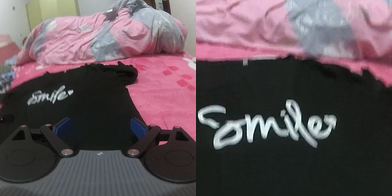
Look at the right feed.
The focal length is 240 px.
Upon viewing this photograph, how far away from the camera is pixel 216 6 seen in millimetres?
557

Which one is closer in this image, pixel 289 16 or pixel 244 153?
pixel 244 153

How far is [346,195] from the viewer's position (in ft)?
0.673

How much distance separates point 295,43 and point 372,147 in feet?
1.106

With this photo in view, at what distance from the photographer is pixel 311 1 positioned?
1.941 feet

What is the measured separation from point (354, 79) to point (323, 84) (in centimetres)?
7.2

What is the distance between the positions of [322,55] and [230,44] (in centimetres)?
21.0

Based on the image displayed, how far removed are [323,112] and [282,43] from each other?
0.872 feet

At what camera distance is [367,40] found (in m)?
0.583

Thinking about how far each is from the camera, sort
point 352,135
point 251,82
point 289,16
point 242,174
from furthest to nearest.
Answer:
point 289,16
point 251,82
point 352,135
point 242,174

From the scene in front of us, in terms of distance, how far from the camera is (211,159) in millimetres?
210

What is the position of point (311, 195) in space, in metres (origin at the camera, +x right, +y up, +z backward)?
(0.018, -0.084, -0.197)

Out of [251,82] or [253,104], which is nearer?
[253,104]

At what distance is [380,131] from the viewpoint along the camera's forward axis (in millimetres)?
316

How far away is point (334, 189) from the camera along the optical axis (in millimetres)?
209

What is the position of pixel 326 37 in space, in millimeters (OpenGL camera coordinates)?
(80, 145, -557)

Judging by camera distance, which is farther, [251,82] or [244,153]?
[251,82]

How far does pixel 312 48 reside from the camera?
0.553m

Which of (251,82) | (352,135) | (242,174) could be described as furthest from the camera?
(251,82)

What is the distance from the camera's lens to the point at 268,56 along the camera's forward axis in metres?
0.496

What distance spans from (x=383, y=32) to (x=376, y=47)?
2.03 inches

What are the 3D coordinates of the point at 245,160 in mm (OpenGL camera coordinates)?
(-46, -60, -219)

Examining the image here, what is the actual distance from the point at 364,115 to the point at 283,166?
173 millimetres
